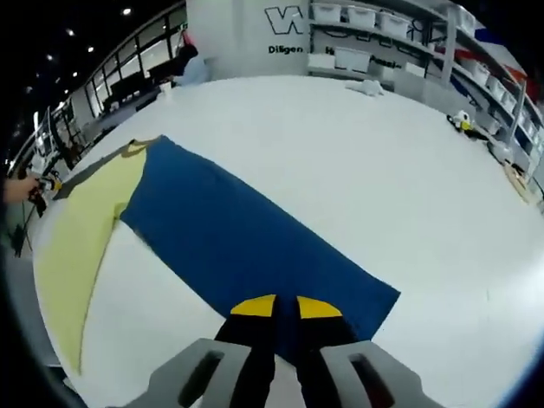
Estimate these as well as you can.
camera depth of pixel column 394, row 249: 13.6 cm
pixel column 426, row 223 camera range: 15.0 cm
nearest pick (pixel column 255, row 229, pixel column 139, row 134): pixel column 255, row 229
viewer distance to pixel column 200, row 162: 23.5 cm
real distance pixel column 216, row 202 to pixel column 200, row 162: 8.7 cm
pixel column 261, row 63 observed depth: 197.2 cm
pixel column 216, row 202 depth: 18.3 cm
